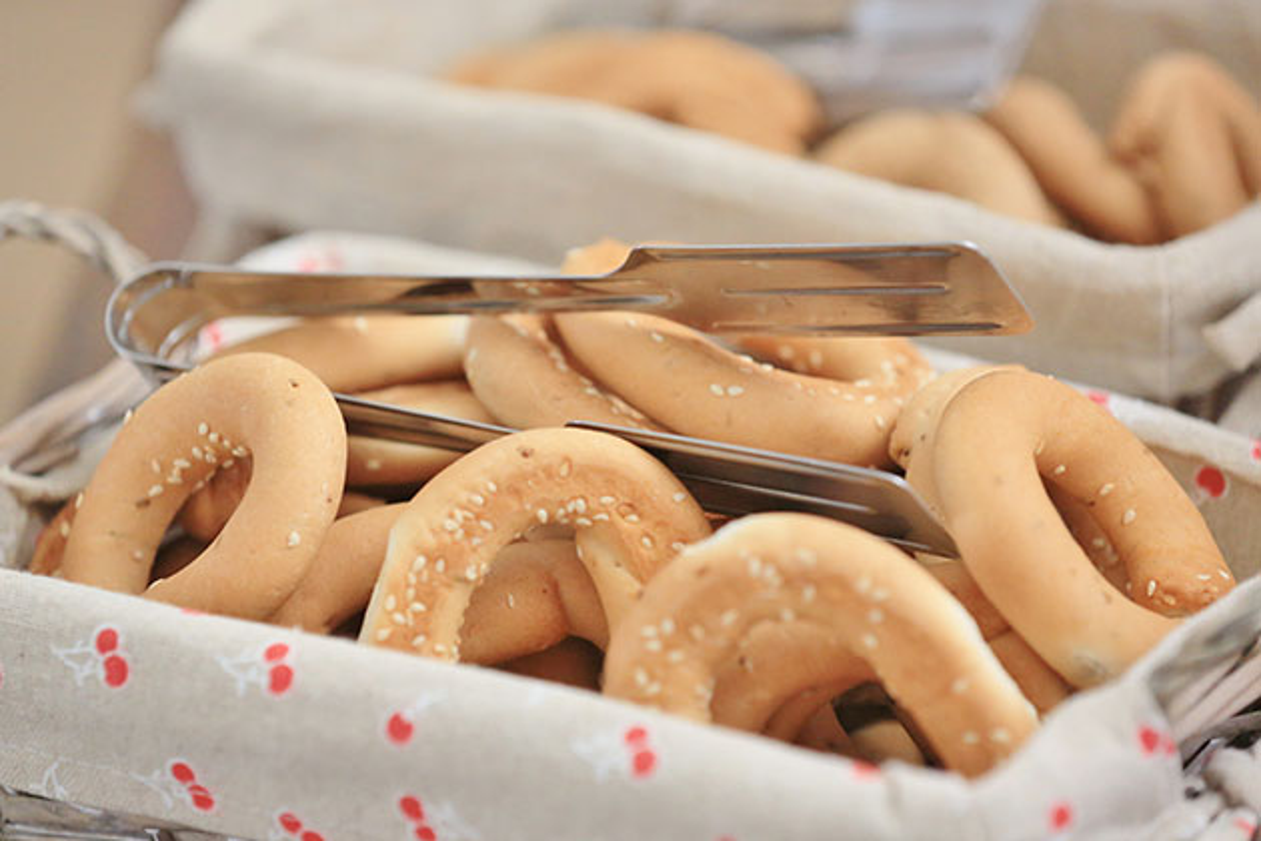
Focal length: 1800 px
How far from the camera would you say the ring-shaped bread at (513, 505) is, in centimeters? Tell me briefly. The ring-shaped bread at (513, 505) lies at roughly 38.8 centimeters from the camera.
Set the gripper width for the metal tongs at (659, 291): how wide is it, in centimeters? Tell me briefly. The real width of the metal tongs at (659, 291) is roughly 4.3 centimeters.
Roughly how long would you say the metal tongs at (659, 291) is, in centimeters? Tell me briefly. Taking its longest dimension, the metal tongs at (659, 291) measures about 21.2 centimeters.
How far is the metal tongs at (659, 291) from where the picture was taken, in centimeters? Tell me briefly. The depth of the metal tongs at (659, 291) is 42.7 centimeters.
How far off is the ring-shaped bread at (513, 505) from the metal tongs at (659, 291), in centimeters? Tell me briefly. The distance from the metal tongs at (659, 291) to the ring-shaped bread at (513, 505) is 7.1 centimeters.
